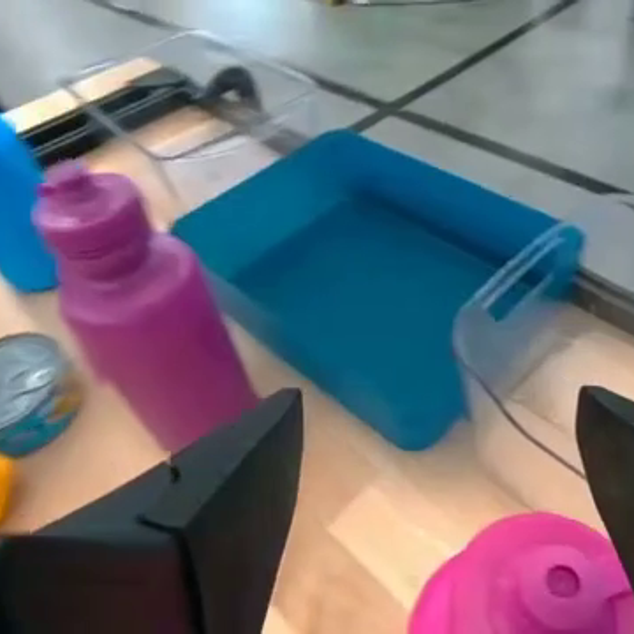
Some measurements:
If the camera rolled a half turn around its lens axis, which side of the image would the pink bottle @ <140, 314> be on, right or left?
right

For the pink bottle @ <140, 314> to be deleted by the crop, which half of the frame should be trimmed off, right or left?
left

